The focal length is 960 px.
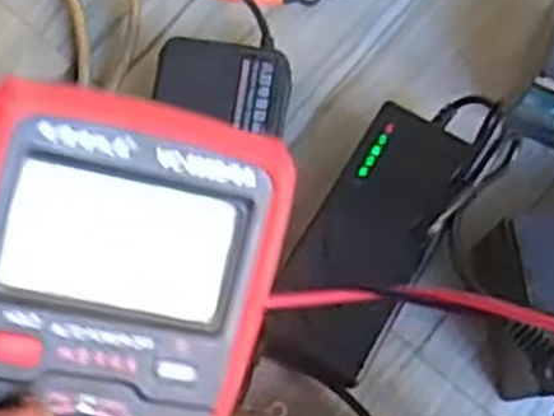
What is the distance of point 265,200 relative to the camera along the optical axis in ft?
0.878

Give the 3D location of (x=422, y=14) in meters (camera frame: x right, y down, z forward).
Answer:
(0.100, -0.135, 0.663)

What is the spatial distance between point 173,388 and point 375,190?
1.087 ft

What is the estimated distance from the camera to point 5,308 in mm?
249

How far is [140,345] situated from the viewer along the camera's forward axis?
263 millimetres

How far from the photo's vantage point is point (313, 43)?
0.656m

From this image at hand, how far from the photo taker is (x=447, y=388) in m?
0.607

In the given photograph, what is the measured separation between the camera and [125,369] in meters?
0.263

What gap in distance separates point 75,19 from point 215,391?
0.433m

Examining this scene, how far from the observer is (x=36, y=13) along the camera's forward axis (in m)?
0.660

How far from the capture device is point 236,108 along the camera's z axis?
584 millimetres

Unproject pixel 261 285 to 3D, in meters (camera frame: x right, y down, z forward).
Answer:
(-0.005, 0.022, 0.274)

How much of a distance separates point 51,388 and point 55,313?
0.80 inches

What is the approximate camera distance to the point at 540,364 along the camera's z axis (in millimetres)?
501

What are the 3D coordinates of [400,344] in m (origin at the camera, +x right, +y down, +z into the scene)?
(0.076, 0.083, 0.611)

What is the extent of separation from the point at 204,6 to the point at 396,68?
140mm
